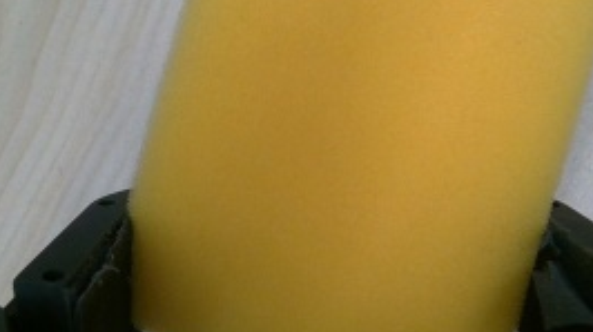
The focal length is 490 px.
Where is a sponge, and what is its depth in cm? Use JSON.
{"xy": [384, 54], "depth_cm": 6.9}
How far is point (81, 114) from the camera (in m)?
0.158
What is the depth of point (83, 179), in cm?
15.5
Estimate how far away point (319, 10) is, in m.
0.071
